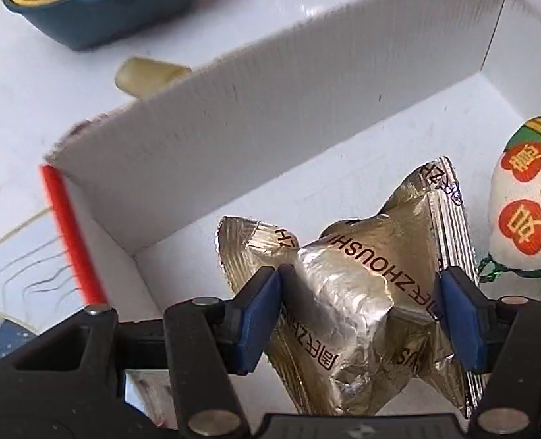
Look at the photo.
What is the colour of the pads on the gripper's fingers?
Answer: Blue
Range to the surface at (95, 35)? (Unit: centimetres)
Answer: About 35.8 centimeters.
What's the range from the camera to the open white cardboard box located at (300, 90)? (Unit: centimetres)
Answer: 25.4 centimeters or so.
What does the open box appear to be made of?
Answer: Cardboard
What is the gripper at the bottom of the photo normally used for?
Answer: Grasping and holding objects
Could you tell me how far apart the open white cardboard box located at (300, 90) and the sachet located at (537, 208) really are? (Unit: centimetres)
Answer: Close to 13.9 centimeters.
So how far away from us is the sachet located at (537, 208) in this picture? (Unit: centimetres)
Answer: Its depth is about 16.3 centimeters.
